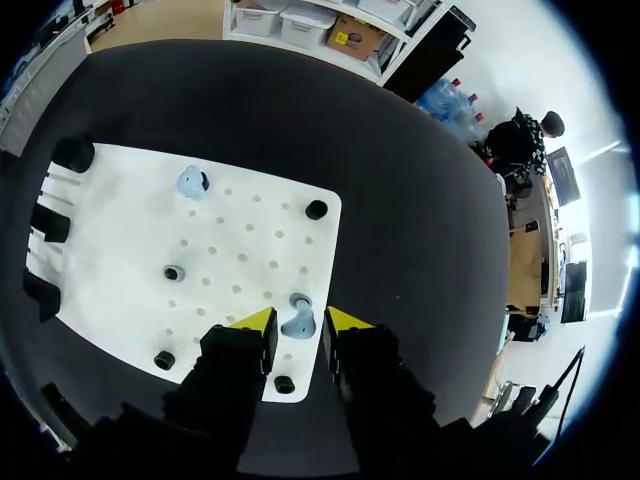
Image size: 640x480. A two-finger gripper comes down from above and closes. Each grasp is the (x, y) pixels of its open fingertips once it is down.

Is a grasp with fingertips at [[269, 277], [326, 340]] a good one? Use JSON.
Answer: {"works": true}

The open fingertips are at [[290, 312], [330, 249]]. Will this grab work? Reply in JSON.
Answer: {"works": false, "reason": "finger_hits_object"}

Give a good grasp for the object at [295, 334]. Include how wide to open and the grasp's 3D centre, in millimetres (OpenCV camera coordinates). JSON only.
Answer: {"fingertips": [[274, 292], [316, 330]], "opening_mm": 36, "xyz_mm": [-7, 47, 121]}

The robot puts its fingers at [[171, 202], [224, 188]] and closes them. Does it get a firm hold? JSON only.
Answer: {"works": true}

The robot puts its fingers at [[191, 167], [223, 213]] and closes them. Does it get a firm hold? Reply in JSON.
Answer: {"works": true}

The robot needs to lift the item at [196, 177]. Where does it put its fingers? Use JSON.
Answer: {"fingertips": [[173, 211], [223, 178]]}

